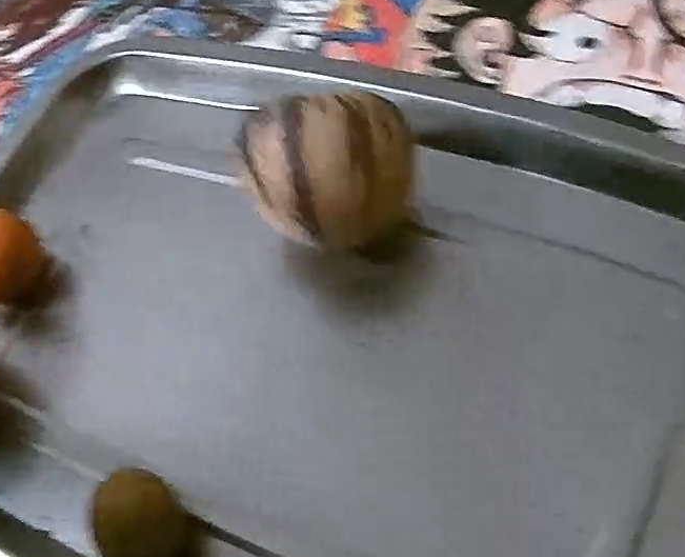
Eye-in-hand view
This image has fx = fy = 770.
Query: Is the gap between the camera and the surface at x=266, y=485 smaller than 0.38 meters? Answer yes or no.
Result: Yes.
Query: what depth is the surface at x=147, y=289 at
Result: 0.258 meters, roughly.
